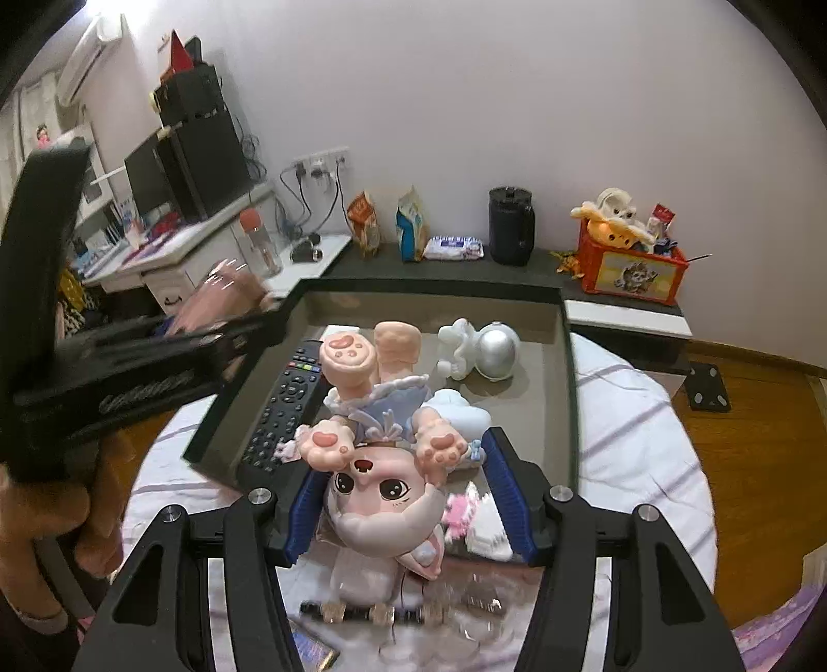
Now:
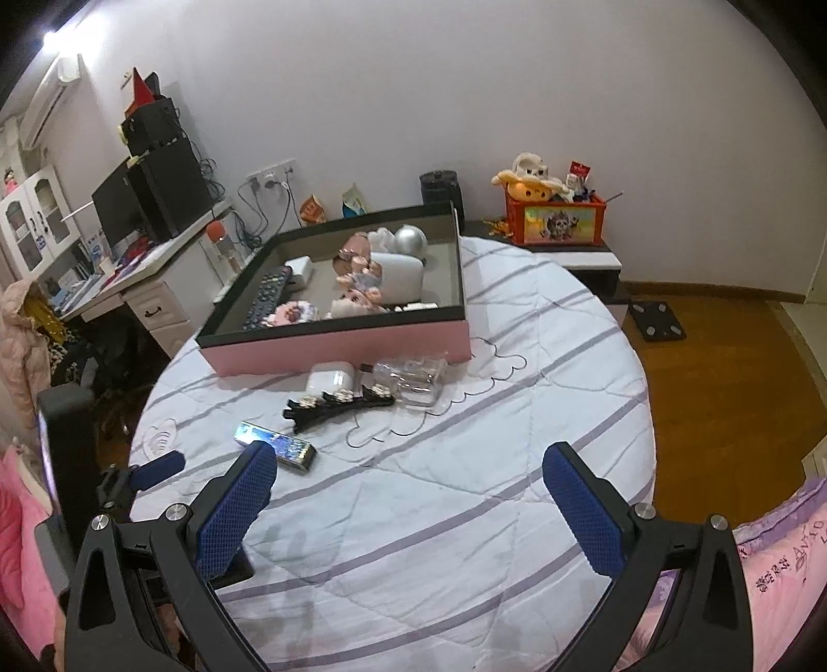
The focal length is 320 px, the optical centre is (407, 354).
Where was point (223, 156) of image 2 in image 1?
[268, 135]
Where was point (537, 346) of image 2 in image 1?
hidden
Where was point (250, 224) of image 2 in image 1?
[291, 212]
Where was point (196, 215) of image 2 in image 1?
[230, 198]
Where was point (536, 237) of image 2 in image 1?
[609, 286]
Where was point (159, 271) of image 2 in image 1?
[182, 260]
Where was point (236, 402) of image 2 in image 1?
hidden
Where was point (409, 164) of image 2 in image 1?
[474, 173]
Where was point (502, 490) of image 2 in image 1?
out of view
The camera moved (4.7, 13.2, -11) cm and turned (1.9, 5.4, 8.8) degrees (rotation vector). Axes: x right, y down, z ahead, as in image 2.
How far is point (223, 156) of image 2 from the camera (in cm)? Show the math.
Match in image 1: (268, 135)
Lens distortion: too large to triangulate
Depth by eye: about 98.9 cm
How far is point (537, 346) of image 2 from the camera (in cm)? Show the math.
Match in image 1: hidden, so can't triangulate
Depth by eye: about 26.4 cm
